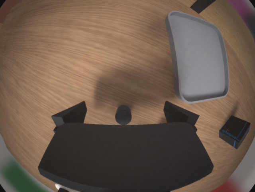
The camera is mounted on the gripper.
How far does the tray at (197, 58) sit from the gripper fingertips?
About 14.0cm

